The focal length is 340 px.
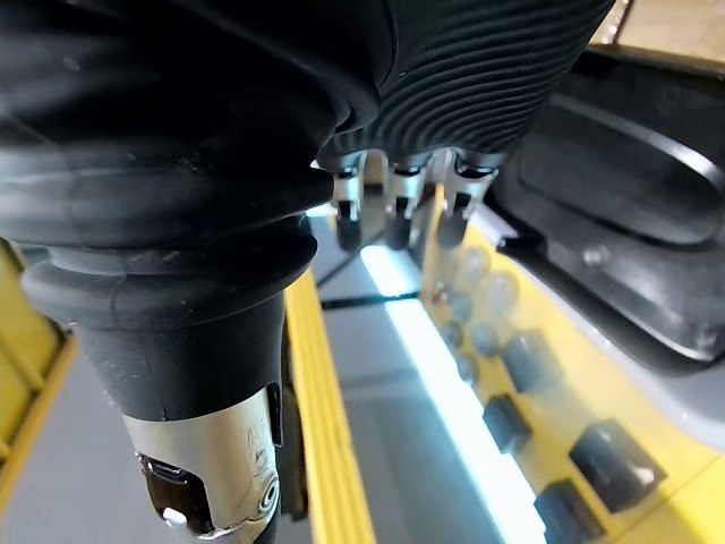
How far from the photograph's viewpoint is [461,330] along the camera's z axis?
0.943m

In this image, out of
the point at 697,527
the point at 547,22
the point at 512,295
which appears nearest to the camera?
the point at 547,22

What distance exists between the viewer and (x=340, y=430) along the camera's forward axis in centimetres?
47.0

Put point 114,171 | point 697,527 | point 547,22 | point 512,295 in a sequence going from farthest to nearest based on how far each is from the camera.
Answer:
1. point 512,295
2. point 697,527
3. point 547,22
4. point 114,171

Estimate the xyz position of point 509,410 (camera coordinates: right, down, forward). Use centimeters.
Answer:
(35.6, 28.1, 79.9)

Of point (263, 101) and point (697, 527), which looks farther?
point (697, 527)

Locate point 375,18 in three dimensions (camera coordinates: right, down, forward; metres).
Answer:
(0.003, -0.044, 0.054)

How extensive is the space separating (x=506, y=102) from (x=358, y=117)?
40 mm

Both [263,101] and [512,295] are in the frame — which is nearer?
[263,101]

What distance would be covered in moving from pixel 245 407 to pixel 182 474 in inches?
0.61

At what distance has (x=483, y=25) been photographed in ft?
0.204

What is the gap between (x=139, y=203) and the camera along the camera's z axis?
0.044m

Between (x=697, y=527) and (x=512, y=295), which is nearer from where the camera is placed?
(x=697, y=527)

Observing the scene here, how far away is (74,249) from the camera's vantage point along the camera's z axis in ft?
0.157

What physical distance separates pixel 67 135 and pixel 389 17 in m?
0.051

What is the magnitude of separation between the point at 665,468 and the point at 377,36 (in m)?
0.661

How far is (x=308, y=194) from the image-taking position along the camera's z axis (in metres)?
0.061

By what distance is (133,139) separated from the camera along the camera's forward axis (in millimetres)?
41

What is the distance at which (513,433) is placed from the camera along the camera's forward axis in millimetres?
793

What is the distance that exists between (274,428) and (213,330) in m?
0.028

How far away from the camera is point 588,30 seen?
0.228ft

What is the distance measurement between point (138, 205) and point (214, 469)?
0.047 m

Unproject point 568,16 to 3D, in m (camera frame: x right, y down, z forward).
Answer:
(0.041, -0.053, 0.065)
